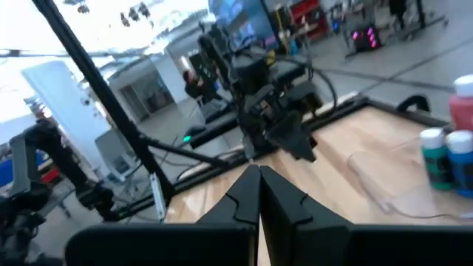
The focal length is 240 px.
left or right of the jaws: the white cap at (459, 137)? right
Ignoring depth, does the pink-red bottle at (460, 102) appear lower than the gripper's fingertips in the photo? no
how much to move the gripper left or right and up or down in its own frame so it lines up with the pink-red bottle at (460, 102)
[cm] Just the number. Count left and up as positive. (-30.7, -2.1)
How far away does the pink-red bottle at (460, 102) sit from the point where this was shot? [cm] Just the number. 33.9
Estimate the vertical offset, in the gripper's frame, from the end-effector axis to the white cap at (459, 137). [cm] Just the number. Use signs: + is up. -6.5
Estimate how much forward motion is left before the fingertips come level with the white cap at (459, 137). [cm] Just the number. 21.2
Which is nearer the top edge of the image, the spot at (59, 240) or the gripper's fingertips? the gripper's fingertips
